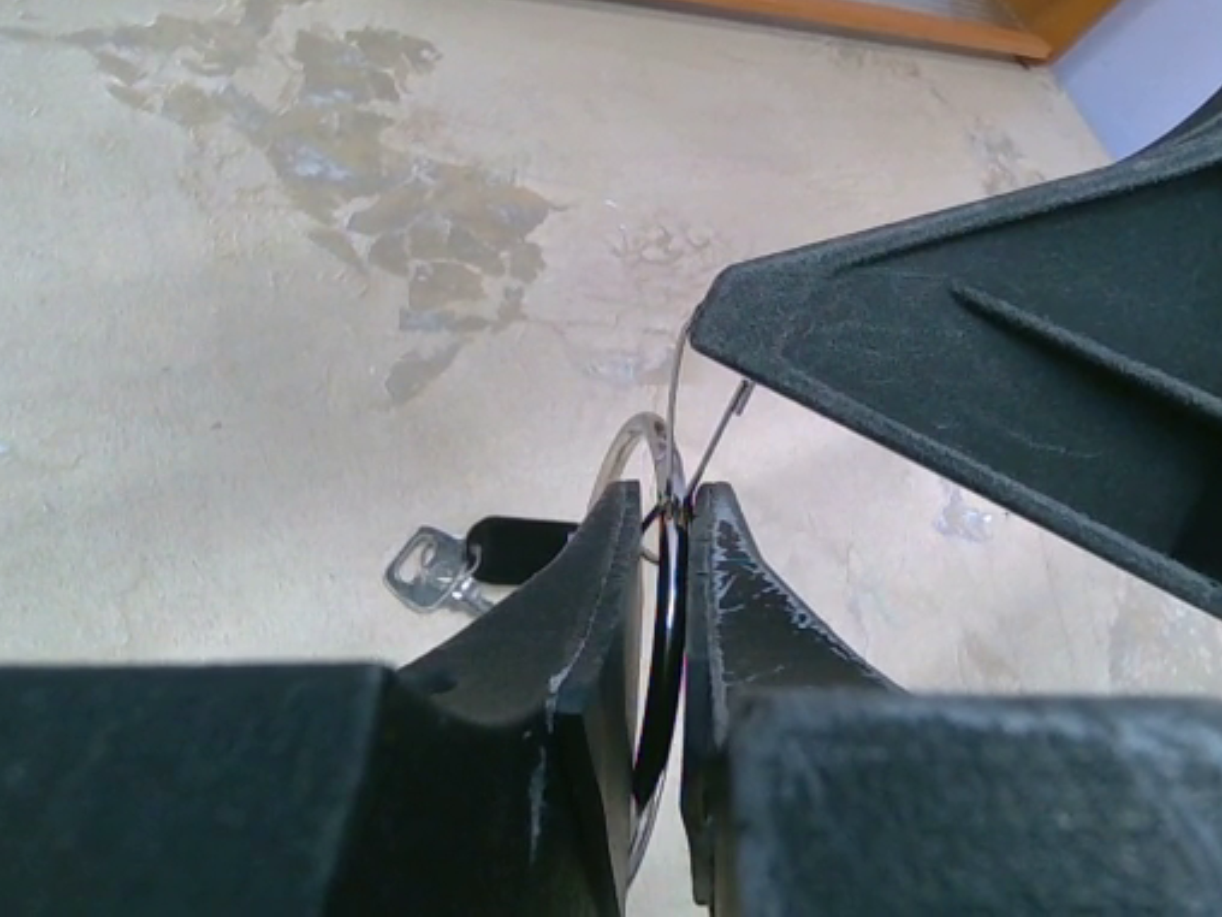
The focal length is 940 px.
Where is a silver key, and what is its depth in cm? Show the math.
Location: (431, 574)
Edges: (414, 610), (473, 551)
Size in the image = sqrt((473 - 414)^2 + (610 - 551)^2) = 83 px
True size: about 2.5 cm
Depth = focal length * true size / size in the image = 940 * 2.5 / 83 = 28.3 cm
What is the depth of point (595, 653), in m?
0.083
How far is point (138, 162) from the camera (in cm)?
30.6
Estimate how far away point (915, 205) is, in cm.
53.0
